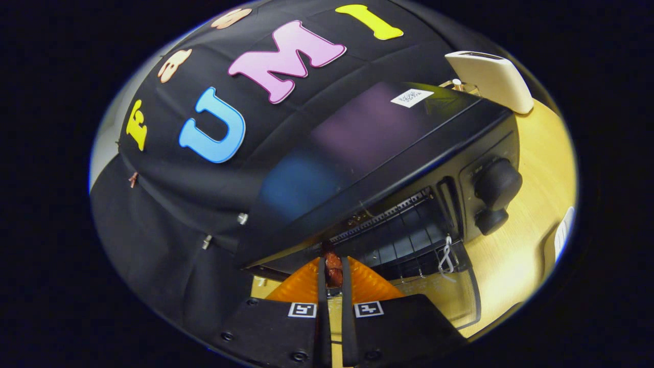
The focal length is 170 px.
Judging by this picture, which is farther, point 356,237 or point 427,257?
point 356,237

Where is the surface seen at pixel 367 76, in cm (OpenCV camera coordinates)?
(12.6, -46.1, 44.5)

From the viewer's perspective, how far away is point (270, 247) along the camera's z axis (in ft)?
0.476

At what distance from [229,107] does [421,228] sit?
0.727m

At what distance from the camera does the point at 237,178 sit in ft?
2.225

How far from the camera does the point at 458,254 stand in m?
0.149

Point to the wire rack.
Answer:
[403, 245]

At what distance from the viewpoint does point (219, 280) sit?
2.287ft

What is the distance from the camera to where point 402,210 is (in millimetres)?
243

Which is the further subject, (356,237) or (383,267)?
(356,237)

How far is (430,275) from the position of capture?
0.168m

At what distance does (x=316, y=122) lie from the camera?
1.851 ft

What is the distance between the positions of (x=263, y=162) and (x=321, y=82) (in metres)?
0.431

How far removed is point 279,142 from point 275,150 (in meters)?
0.044

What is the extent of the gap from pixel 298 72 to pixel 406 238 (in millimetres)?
624

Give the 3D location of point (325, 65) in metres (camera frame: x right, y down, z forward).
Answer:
(-0.023, -0.491, 0.416)

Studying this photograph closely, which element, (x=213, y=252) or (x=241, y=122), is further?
(x=213, y=252)

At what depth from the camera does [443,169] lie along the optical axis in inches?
3.08

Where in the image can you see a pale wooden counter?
(516, 255)
